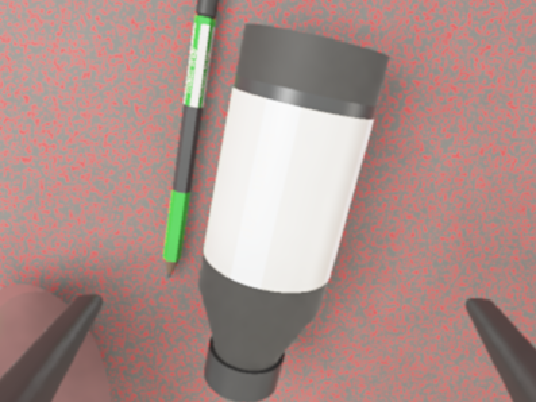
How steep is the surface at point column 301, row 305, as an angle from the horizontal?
30 degrees
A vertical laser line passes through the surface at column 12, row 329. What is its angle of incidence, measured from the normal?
90 degrees
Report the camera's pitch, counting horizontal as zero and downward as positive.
71 degrees
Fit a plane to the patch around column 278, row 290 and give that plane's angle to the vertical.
84 degrees
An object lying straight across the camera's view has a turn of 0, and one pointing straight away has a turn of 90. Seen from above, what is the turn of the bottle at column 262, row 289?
78 degrees
